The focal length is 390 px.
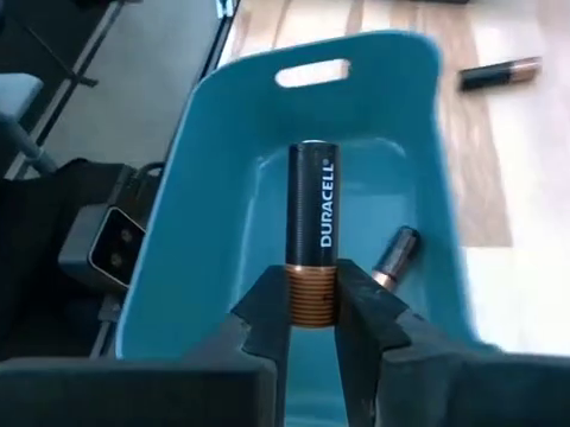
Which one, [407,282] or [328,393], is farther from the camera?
[407,282]

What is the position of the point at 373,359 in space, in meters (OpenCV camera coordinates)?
(0.015, 0.026, 0.068)

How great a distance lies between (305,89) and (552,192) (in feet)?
0.524

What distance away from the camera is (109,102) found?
5.518 feet

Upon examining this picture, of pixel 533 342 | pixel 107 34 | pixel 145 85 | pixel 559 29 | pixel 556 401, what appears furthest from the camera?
pixel 107 34

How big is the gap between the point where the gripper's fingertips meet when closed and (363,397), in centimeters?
4.0

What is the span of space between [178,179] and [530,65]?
251 mm

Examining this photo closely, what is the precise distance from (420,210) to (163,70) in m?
1.738

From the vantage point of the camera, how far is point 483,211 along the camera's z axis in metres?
0.233

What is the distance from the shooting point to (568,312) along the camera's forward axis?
19.3 cm

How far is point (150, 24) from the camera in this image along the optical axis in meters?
1.990

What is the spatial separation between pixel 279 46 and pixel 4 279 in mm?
436

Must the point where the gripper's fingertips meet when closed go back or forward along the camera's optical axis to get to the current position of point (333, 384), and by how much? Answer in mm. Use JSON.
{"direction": "forward", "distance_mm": 89}

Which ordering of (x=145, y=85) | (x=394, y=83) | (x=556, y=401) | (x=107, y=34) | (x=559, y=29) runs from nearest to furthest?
(x=556, y=401)
(x=394, y=83)
(x=559, y=29)
(x=145, y=85)
(x=107, y=34)

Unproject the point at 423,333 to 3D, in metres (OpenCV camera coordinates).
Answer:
(0.023, 0.020, 0.066)

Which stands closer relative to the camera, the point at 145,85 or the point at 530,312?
the point at 530,312

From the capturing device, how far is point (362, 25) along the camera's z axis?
1.191ft

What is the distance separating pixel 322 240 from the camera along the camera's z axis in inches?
3.80

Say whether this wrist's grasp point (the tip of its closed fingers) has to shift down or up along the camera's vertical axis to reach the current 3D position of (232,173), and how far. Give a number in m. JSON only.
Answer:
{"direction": "up", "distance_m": 0.047}

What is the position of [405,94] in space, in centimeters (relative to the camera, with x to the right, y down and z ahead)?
(7.2, -7.2, 23.6)

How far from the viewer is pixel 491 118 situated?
0.268m

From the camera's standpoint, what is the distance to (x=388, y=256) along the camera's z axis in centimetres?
21.8

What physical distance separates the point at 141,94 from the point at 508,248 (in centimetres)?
170.7

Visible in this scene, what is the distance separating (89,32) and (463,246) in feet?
7.776

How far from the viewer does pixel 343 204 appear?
258mm

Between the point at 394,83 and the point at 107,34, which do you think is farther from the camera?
the point at 107,34

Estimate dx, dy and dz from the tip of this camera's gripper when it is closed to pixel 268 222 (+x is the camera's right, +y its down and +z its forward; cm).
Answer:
(-1.6, -1.3, 15.6)
